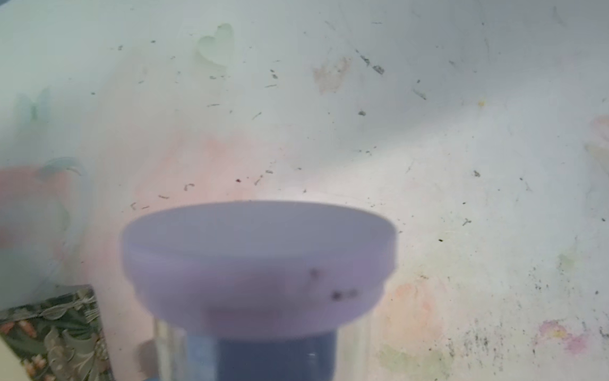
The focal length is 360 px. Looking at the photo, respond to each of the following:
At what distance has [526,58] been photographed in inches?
11.13

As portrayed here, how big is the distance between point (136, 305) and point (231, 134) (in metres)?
0.160

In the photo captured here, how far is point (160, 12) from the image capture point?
0.328 m

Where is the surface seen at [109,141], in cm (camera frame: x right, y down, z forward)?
(-18.0, -4.2, 31.4)

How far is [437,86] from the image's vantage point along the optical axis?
11.28 inches

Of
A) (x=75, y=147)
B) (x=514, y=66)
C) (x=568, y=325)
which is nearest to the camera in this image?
(x=568, y=325)

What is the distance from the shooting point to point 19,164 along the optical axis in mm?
324

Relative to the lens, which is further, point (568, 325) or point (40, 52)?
point (40, 52)

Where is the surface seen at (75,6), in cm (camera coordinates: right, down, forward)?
(-22.3, -16.5, 34.3)

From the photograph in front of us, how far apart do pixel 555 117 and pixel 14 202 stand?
1.499 feet

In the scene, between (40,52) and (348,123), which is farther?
(40,52)

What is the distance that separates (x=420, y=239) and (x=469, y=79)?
110 mm

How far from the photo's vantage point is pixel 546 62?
28.1cm

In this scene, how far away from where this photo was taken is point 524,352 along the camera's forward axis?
251mm

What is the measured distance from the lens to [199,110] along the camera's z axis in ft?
1.007

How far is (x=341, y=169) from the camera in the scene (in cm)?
28.4

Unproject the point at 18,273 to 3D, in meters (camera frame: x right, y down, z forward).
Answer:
(-0.280, 0.074, 0.306)

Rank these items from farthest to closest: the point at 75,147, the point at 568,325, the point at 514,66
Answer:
the point at 75,147, the point at 514,66, the point at 568,325

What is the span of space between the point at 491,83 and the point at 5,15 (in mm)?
453

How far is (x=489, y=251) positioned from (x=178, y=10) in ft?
1.013

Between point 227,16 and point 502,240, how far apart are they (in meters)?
0.267

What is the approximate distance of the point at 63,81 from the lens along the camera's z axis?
0.332 m

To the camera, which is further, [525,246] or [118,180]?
[118,180]
